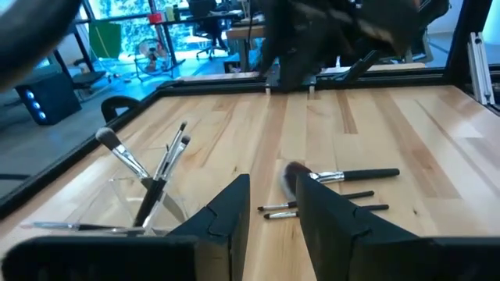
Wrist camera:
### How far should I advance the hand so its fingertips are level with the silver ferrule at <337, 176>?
about 0.210 metres

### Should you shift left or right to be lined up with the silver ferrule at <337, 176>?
right

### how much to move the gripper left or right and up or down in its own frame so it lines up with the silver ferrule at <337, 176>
right by 0.104 metres / down by 0.103 metres

